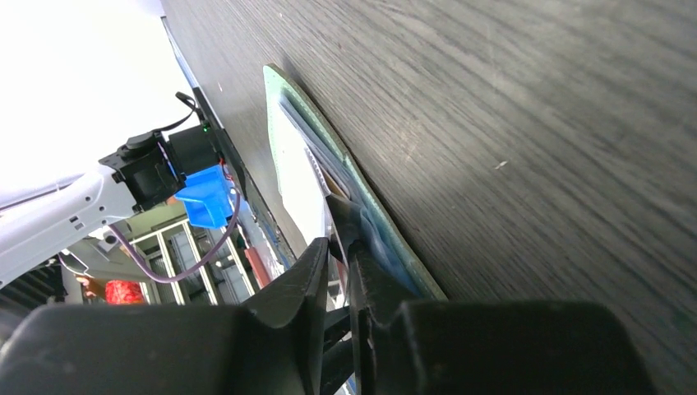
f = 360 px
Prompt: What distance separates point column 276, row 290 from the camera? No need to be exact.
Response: Estimated at 0.09 m.

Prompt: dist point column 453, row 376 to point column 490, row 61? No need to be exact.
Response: About 0.05 m apart.

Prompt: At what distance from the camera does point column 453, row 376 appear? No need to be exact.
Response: Its depth is about 0.03 m.

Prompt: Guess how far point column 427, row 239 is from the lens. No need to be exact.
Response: Close to 0.10 m.

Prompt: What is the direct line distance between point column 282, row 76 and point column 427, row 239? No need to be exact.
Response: Straight line: 0.09 m.

